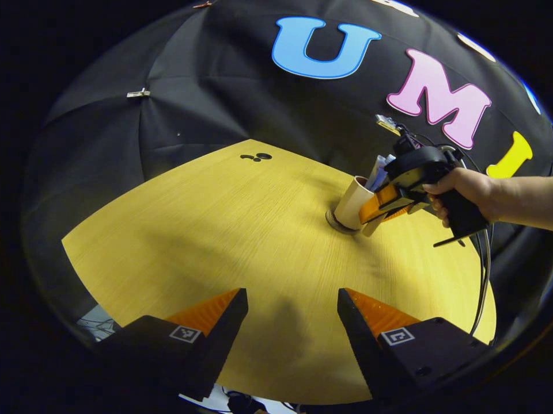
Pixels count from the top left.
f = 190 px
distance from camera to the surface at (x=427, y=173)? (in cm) 18.1cm
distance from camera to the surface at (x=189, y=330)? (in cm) 7.0cm
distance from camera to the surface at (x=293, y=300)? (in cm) 23.1cm
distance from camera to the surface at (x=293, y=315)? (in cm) 21.0cm
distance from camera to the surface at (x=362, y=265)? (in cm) 31.0cm
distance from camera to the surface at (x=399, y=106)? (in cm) 38.3cm
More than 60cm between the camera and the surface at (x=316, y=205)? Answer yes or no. no
